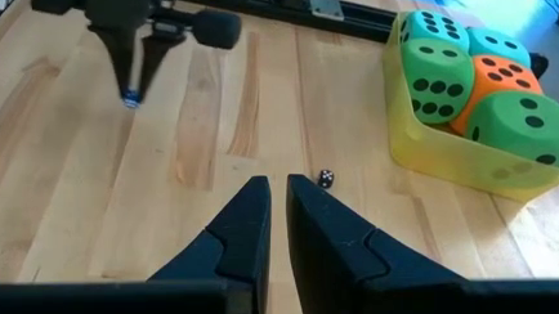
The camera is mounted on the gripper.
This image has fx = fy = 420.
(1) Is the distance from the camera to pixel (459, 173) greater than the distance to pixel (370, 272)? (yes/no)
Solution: Yes.
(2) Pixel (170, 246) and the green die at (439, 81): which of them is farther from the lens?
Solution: green die at (439, 81)
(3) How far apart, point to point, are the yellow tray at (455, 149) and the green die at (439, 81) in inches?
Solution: 3.1
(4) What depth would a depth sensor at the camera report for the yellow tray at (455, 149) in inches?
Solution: 18.3
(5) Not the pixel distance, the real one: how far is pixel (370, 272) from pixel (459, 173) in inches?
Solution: 17.9
